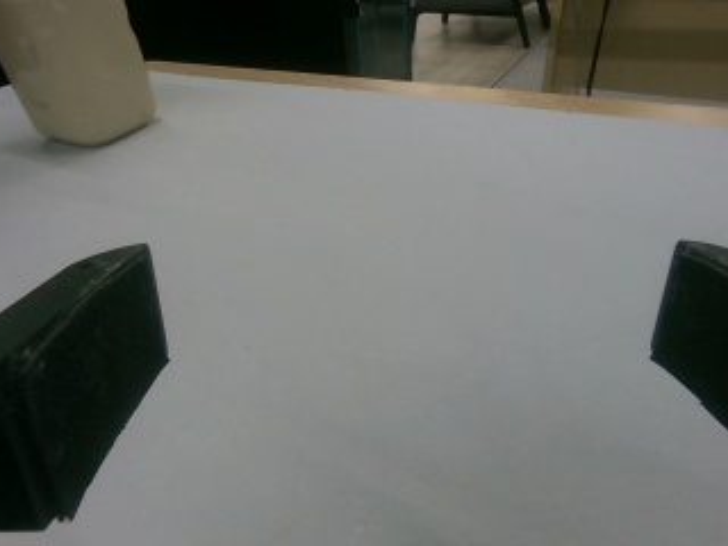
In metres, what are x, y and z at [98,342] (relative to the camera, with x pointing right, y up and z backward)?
(-0.039, -0.010, -0.074)

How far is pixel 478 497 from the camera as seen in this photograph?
148 millimetres

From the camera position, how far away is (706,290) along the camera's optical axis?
7.9 centimetres

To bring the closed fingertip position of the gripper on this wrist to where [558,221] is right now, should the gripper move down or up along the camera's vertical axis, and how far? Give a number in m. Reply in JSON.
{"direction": "up", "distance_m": 0.034}

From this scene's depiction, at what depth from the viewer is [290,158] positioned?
14.10 inches

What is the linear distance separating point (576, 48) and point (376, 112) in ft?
4.127

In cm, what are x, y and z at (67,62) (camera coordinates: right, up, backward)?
(-21.3, 15.2, -35.7)

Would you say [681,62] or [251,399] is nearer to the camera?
[251,399]

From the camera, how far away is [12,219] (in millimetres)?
314

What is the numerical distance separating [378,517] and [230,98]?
0.426 metres

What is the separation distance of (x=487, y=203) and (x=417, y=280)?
81mm

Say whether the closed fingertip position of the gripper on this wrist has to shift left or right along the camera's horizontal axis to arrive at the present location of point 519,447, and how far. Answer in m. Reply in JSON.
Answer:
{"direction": "right", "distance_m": 0.040}

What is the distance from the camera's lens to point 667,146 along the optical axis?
1.058 feet

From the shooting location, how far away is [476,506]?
14.6 cm

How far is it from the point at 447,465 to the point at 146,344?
10.7 cm

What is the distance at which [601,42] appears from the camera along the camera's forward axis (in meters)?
1.358

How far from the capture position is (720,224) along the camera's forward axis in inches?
9.73

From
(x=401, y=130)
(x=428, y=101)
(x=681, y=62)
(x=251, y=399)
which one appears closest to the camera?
(x=251, y=399)

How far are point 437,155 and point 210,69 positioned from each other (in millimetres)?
422

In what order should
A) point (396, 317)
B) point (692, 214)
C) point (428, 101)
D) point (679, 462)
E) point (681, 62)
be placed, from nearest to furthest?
point (679, 462) → point (396, 317) → point (692, 214) → point (428, 101) → point (681, 62)

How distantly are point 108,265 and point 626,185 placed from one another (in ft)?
0.945

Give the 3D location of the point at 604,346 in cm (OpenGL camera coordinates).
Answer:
(9.3, -2.9, -19.0)

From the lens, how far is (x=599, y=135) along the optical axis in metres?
0.345

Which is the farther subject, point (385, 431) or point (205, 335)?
point (205, 335)

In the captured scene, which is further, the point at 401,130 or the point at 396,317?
the point at 401,130

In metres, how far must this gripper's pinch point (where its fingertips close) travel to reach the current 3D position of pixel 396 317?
0.104

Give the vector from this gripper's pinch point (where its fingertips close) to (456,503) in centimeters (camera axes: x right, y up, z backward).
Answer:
(1.7, -6.3, -3.5)
